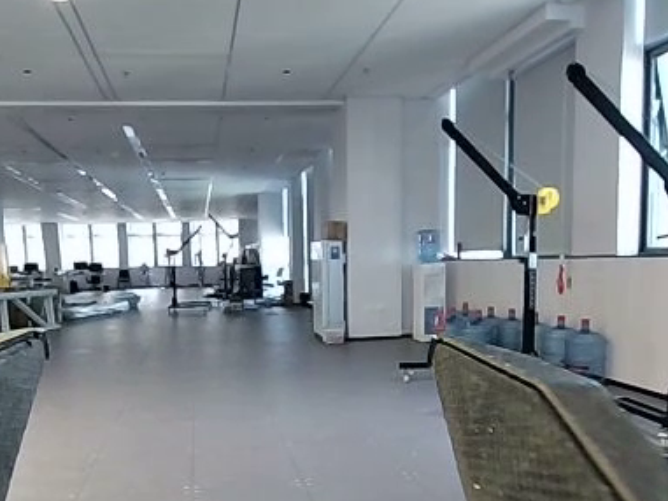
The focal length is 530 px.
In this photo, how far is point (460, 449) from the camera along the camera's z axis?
9.1 cm

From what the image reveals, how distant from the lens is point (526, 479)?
0.07 m

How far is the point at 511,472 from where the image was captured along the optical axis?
0.245ft

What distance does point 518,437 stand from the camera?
73 mm

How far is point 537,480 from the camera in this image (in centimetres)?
6.9

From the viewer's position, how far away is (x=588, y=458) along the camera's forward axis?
62 mm

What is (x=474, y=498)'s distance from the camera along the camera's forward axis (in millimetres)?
86
